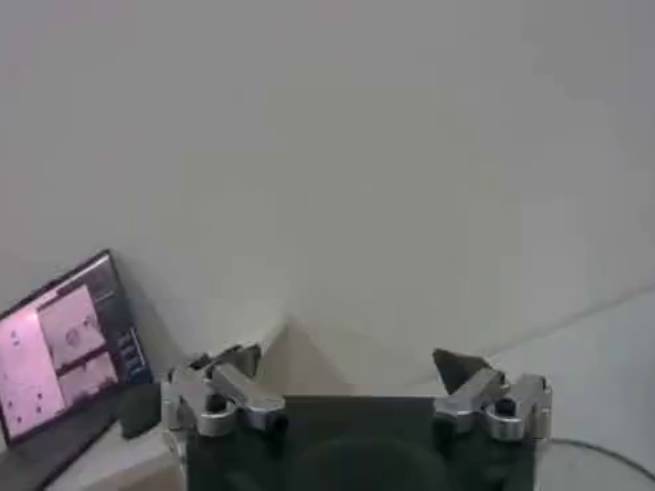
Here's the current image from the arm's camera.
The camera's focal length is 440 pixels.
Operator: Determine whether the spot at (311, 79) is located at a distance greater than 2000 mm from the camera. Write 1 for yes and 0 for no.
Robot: 0
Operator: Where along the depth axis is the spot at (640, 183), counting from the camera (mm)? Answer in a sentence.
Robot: It's about 592 mm away.
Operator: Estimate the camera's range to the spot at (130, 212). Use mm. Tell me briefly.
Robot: 754 mm.
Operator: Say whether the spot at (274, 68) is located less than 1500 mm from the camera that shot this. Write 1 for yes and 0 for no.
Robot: 1
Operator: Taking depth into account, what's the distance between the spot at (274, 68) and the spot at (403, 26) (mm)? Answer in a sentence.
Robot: The distance is about 194 mm.
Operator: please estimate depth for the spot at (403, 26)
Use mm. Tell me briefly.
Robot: Looks like 601 mm.
